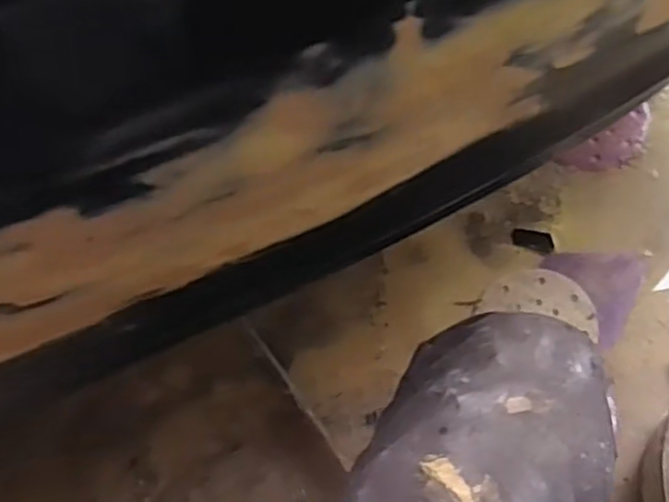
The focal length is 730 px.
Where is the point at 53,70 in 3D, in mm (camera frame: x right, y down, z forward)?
(-97, -62, 296)

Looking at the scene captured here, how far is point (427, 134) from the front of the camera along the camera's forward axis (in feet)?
1.42

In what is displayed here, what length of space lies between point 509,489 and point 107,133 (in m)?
0.32

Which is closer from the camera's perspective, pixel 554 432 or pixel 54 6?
pixel 54 6

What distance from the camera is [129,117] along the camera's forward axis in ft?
1.06

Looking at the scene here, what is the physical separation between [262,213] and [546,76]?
0.19 metres

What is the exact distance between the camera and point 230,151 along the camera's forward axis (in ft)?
1.21

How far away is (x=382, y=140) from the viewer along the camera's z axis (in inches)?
16.36

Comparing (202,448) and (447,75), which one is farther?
(202,448)

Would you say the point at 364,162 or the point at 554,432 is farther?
the point at 554,432

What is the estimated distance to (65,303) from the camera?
44.0cm

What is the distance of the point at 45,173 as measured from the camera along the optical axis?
1.118 feet

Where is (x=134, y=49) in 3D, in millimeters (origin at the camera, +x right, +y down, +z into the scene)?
(-71, -73, 301)

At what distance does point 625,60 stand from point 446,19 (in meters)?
0.19

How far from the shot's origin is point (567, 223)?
2.882 feet

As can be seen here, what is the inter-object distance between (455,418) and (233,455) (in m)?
0.44

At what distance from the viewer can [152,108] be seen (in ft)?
1.06

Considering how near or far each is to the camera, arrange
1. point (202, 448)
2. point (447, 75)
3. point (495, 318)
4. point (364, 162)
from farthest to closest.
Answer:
point (202, 448), point (495, 318), point (364, 162), point (447, 75)

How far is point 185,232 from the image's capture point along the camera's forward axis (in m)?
0.41

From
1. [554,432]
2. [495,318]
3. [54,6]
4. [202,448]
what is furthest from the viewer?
[202,448]

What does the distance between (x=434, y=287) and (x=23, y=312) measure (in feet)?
1.78

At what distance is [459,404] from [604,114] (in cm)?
24.7

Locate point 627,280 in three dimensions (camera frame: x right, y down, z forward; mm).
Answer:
(357, 35, 833)
